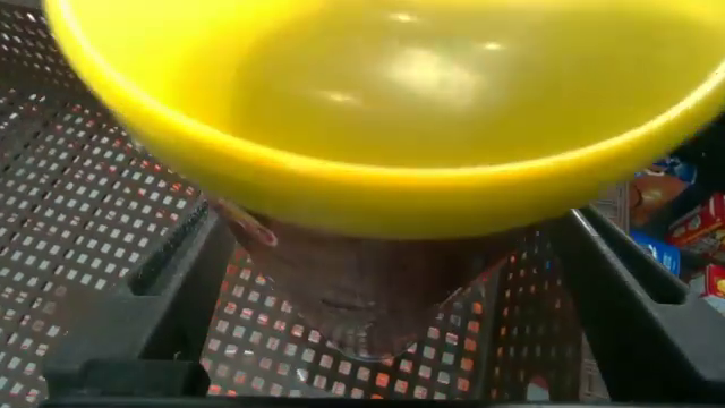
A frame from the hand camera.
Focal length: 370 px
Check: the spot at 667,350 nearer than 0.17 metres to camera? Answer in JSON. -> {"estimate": true}
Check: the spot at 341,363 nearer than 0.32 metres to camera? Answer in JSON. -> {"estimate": true}
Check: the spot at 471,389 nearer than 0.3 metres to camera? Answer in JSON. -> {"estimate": true}
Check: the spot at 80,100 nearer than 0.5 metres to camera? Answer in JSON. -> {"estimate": true}
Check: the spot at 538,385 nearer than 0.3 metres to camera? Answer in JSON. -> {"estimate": true}
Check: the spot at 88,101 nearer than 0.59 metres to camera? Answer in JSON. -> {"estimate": true}
